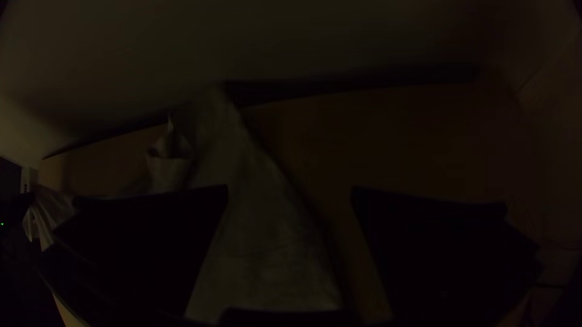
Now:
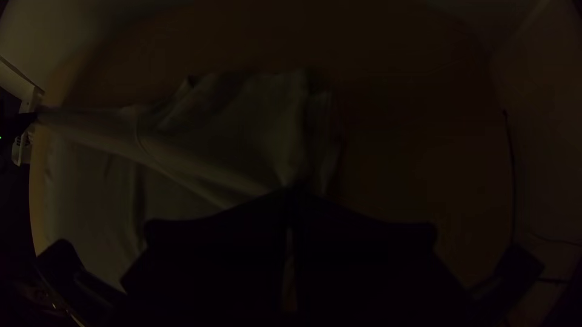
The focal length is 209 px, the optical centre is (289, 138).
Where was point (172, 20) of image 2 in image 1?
[124, 157]
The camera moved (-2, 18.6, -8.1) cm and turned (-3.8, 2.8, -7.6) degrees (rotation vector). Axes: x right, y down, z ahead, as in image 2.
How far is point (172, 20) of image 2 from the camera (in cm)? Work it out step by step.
In image 1: (124, 157)
Lens distortion: too large to triangulate
Estimated depth ≈ 27.4 cm
